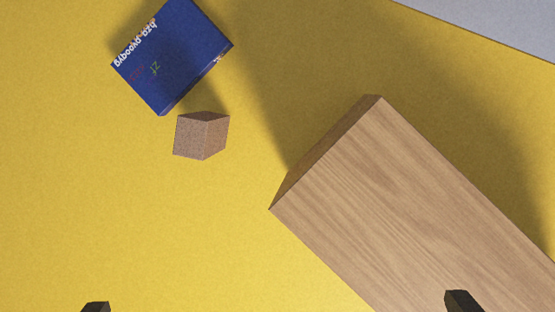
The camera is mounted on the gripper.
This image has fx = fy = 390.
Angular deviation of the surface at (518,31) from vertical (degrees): 90°
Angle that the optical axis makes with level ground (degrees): 78°
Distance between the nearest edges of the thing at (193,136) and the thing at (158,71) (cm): 2.4 centimeters
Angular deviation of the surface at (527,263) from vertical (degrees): 90°
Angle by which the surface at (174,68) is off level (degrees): 0°
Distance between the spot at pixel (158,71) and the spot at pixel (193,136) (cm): 9.4 centimeters
